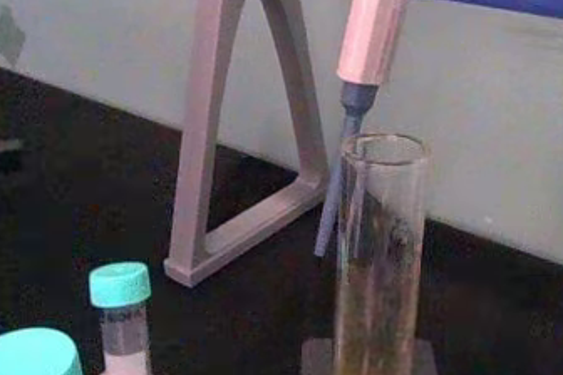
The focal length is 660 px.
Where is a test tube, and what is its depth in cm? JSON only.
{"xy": [382, 196], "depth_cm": 11.7}
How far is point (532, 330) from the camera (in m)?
0.408
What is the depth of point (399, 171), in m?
0.115
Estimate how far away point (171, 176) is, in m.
0.582
